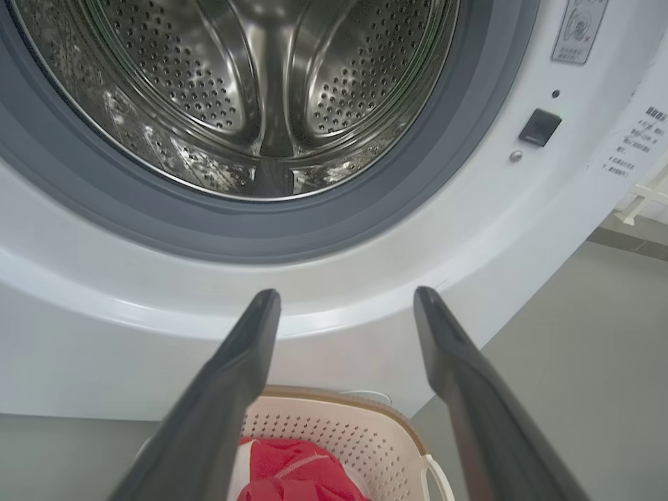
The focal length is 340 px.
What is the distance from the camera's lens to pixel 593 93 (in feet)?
0.658

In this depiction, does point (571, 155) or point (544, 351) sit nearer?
point (571, 155)

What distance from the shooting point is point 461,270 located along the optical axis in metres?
0.286

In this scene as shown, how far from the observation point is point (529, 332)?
746 mm

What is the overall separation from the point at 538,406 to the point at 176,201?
2.208 ft

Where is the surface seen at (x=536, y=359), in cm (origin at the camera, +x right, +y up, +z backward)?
(42.0, -22.6, -69.1)

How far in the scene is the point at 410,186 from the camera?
0.242 metres

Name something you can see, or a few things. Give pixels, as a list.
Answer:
- perforated steel drum (248, 84)
- grey rubber ring (318, 233)

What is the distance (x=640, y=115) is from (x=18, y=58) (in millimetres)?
378

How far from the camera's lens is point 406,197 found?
248 mm

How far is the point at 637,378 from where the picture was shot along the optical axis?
724 millimetres

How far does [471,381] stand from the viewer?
69 millimetres

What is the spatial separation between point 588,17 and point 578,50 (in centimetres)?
1.7

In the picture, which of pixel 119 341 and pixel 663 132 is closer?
pixel 663 132

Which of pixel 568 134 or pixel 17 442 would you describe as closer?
pixel 568 134

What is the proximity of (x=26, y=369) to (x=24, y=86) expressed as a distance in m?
0.274

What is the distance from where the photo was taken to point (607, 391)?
674 mm

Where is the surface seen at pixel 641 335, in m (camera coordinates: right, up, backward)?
(0.805, -0.224, -0.846)
